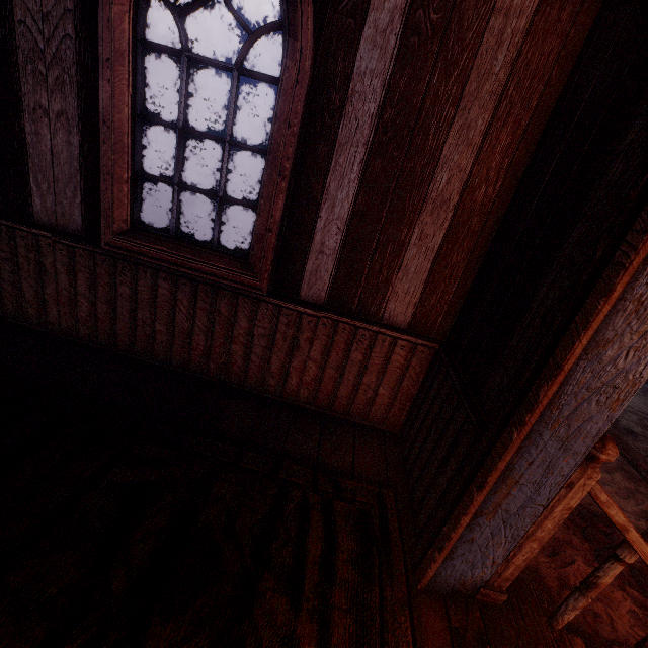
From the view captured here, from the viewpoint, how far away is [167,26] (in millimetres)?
4180

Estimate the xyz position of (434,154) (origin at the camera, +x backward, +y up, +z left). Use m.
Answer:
(-1.90, 0.99, -0.65)

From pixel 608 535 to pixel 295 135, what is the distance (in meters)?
4.87

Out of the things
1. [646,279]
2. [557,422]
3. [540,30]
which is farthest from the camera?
[540,30]

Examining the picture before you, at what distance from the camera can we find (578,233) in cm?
128

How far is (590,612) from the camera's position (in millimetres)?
2691

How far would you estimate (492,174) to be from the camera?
190cm

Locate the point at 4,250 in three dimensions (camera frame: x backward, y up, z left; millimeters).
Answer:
(-2404, 545, 2370)

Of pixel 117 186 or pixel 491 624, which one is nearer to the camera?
pixel 491 624

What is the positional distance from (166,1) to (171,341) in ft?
6.82

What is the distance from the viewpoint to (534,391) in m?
1.16

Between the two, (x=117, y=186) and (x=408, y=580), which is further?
(x=117, y=186)

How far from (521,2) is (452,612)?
384cm

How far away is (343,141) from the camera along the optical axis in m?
1.92

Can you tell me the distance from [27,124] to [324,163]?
6.35 ft

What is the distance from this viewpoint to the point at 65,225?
7.61 feet

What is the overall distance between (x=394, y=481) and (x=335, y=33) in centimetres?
268

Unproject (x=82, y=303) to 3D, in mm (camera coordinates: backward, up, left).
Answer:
(-2500, 160, 1863)

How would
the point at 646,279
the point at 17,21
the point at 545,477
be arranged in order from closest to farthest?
the point at 646,279 < the point at 545,477 < the point at 17,21

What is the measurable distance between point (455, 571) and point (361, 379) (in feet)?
4.09

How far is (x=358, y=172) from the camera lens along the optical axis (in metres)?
1.98

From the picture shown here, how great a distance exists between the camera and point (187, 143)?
17.7ft
